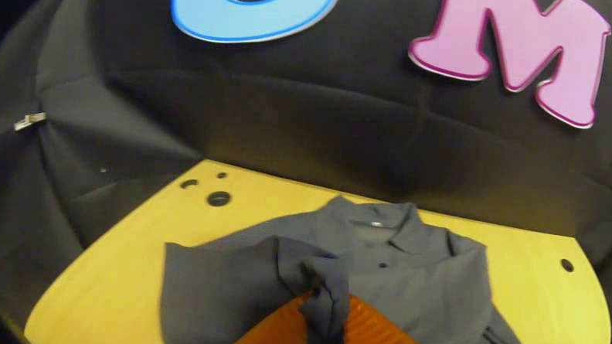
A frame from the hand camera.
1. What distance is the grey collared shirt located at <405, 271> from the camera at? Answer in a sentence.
Looking through the camera, the grey collared shirt located at <405, 271> is about 33.2 cm away.
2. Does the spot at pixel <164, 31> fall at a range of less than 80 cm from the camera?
yes
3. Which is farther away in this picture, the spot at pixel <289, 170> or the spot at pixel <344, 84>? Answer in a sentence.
Seen from the camera, of the spot at pixel <289, 170> and the spot at pixel <344, 84> the further one is the spot at pixel <289, 170>.
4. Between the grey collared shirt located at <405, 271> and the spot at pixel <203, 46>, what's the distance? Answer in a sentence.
From the grey collared shirt located at <405, 271> to the spot at pixel <203, 46> it is 54.4 cm.
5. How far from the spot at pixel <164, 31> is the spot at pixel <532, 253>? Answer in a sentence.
In the real scene, the spot at pixel <532, 253> and the spot at pixel <164, 31> are separated by 93.5 cm, point to point.
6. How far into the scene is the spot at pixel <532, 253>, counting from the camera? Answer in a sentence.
The spot at pixel <532, 253> has a depth from the camera of 34.7 cm.
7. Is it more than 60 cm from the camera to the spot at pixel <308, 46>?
no
